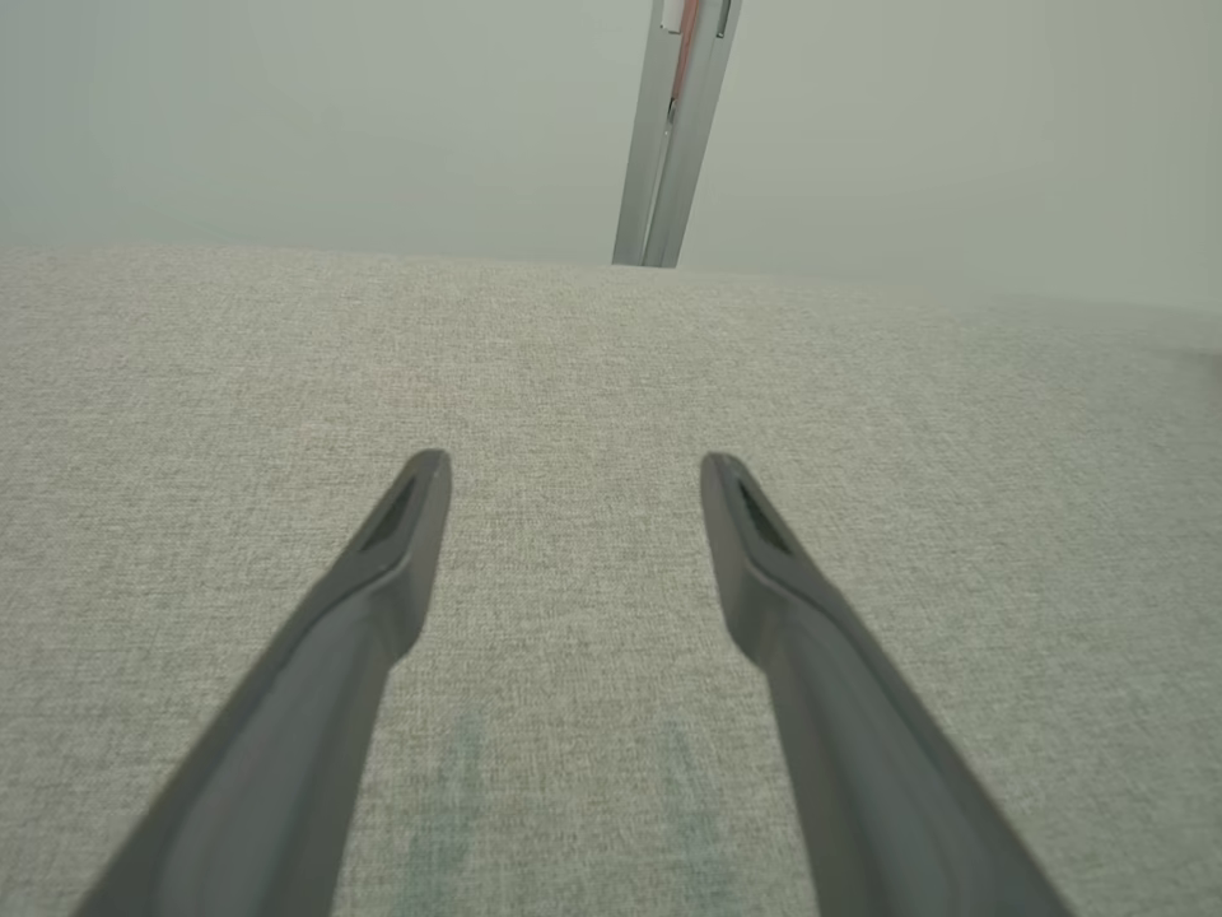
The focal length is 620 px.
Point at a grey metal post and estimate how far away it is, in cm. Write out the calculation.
Location: (671, 127)
Edges: (634, 125), (708, 137)
Apparent size = √((708 - 634)² + (137 - 125)²) = 75 px
Physical size ≈ 7.6 cm
Distance = focal length × physical size / apparent size = 620 × 7.6 / 75 = 62.8 cm
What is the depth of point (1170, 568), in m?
0.21
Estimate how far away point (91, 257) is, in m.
0.32
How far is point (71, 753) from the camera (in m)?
0.13
